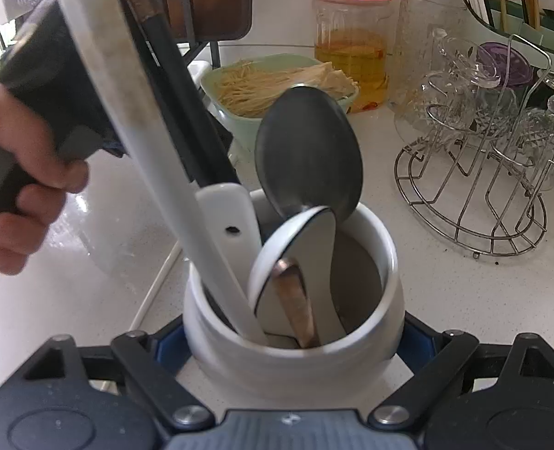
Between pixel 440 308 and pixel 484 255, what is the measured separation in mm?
72

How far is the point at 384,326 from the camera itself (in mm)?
85

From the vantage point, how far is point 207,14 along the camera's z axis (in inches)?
13.64

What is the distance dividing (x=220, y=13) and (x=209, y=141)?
0.339 m

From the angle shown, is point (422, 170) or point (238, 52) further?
point (238, 52)

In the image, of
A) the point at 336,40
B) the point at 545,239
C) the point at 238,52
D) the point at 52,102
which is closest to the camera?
the point at 52,102

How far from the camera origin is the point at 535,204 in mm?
277

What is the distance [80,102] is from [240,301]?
128 mm

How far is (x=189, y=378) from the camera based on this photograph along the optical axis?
0.633 ft

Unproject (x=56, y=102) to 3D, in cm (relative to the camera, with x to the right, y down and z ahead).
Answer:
(-10.2, -5.7, 12.6)

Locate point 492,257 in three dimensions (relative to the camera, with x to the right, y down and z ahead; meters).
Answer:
(0.181, 0.027, 0.244)

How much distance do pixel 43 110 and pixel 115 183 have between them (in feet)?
0.680

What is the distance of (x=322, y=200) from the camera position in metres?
0.092

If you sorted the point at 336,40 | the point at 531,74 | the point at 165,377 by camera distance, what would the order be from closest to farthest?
the point at 165,377, the point at 531,74, the point at 336,40

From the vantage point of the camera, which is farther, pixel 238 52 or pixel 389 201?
pixel 238 52

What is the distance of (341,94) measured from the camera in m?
0.285

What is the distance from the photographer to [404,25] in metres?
0.330

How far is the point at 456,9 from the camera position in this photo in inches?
11.78

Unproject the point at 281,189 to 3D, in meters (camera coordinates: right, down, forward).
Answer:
(0.001, -0.010, 0.097)

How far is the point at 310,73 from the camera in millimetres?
274

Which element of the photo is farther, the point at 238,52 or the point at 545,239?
the point at 238,52

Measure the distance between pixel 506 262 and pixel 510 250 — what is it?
0.59 inches

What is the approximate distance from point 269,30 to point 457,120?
30.1 centimetres
